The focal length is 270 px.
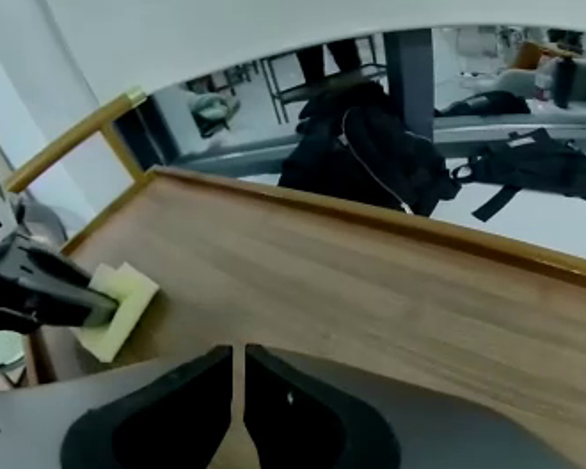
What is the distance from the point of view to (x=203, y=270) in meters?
0.23

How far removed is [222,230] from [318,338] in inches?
5.74

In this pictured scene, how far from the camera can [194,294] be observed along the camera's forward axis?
8.53 inches

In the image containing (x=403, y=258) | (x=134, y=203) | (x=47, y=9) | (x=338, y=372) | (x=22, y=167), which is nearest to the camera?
(x=338, y=372)

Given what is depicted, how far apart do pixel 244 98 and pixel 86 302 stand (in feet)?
11.15

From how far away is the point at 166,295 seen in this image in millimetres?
221

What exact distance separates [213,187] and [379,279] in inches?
8.61

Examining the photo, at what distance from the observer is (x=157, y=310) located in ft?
0.70

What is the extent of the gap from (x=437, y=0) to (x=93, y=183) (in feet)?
3.29

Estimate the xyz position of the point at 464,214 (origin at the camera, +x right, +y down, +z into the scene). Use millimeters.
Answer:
(388, -41, 578)

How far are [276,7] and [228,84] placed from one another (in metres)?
3.78

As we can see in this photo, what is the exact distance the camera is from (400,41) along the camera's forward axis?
505 mm

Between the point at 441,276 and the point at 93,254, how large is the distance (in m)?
0.38

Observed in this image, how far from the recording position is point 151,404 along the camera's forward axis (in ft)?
0.19

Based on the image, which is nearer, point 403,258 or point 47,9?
point 403,258

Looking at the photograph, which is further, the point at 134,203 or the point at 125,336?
the point at 134,203

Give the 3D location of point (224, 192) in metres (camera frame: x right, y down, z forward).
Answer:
(-0.079, -0.049, 0.303)

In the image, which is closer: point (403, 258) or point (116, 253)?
point (403, 258)

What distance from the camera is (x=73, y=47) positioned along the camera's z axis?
1.669ft

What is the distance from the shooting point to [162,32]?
1.618 ft

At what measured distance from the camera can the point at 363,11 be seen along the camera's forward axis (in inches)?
17.18

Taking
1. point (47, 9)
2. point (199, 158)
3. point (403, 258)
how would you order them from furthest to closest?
point (199, 158) → point (47, 9) → point (403, 258)

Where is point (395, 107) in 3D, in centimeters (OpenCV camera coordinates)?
(27.7, -32.6, 66.3)
